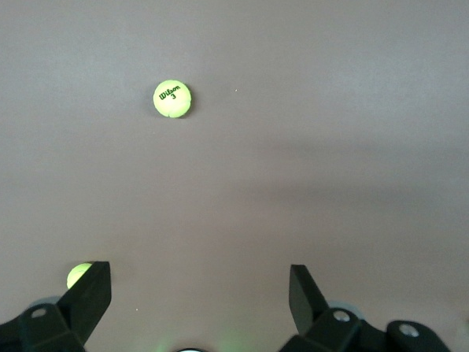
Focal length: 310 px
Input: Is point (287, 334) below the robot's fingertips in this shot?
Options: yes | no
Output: yes
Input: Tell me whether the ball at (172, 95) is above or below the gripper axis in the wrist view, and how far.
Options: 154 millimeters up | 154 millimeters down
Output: 154 millimeters up
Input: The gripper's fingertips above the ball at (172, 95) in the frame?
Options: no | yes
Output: no
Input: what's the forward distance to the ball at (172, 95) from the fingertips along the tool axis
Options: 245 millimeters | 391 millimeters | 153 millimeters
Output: 391 millimeters
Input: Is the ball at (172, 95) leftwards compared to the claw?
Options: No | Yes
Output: Yes
